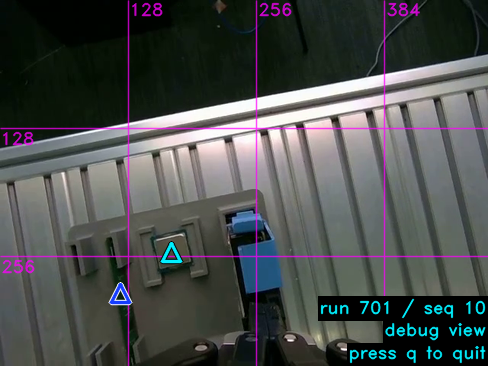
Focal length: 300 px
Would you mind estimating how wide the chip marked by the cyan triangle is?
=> Approximately 1.3 inches.
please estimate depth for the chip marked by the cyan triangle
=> Depth: 11.7 inches.
